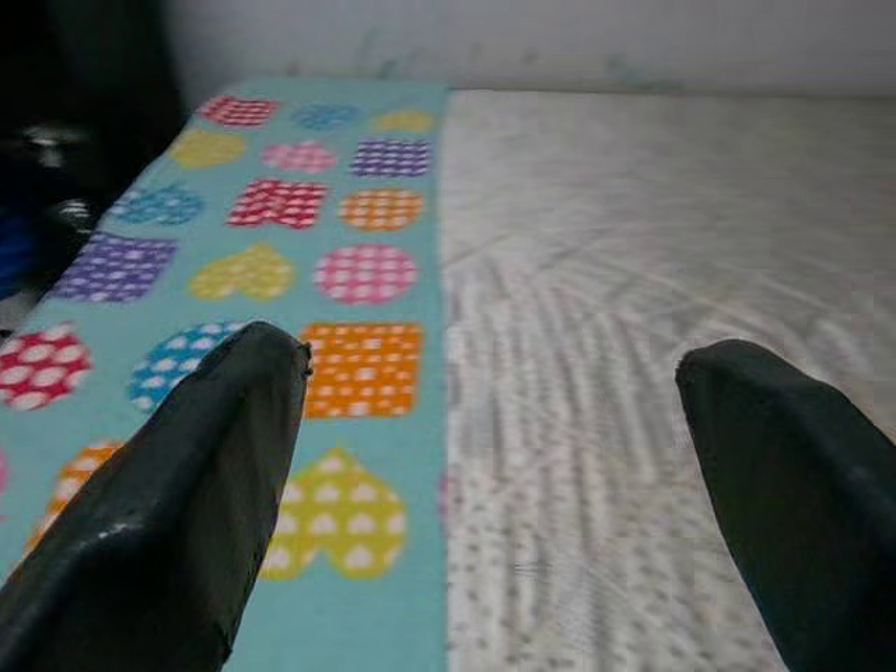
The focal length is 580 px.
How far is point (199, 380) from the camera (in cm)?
7.5
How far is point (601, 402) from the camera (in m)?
0.568
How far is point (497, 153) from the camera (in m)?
1.019
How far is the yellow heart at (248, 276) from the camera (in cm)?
71.6
